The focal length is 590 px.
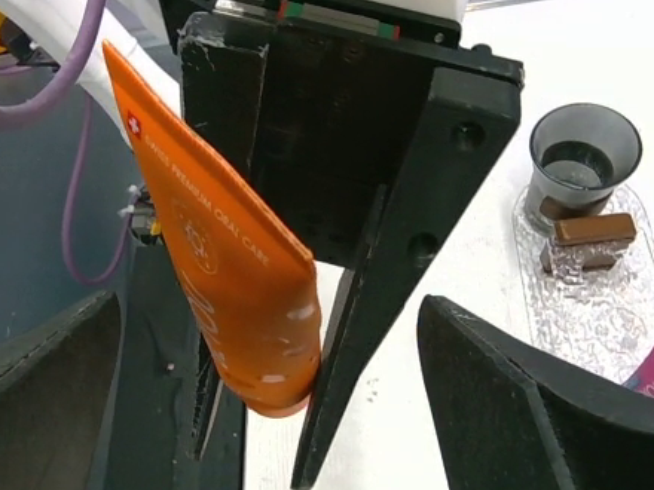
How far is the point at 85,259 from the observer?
64.7cm

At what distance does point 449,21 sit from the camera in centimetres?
14.0

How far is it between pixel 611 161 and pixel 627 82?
0.172 metres

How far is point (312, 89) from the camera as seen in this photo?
5.89 inches

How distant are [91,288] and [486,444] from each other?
1.965ft

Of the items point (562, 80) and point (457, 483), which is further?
point (562, 80)

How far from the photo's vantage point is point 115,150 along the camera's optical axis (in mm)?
710

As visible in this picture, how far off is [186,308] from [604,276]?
0.399 m

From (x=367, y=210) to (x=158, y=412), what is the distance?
0.448m

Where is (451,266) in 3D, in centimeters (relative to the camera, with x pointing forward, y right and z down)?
(57.5, 11.8, 2.1)

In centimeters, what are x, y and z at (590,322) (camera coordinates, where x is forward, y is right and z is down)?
(53.0, 22.9, 6.8)

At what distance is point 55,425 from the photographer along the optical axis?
0.101m

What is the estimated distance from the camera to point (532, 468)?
86 millimetres

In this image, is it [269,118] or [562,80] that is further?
[562,80]

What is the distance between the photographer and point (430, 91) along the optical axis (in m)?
0.132

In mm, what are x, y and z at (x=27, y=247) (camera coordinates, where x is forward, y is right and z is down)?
(666, -355, 3)

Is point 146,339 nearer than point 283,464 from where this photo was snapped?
No

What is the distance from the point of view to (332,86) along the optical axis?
0.148 metres

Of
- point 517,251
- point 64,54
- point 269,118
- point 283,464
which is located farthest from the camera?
point 517,251

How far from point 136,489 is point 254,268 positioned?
20.36 inches

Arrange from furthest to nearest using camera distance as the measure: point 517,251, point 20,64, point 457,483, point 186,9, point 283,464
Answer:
point 20,64, point 517,251, point 283,464, point 186,9, point 457,483

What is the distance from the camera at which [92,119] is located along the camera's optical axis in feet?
2.413

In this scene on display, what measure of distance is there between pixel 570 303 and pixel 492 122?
453 millimetres
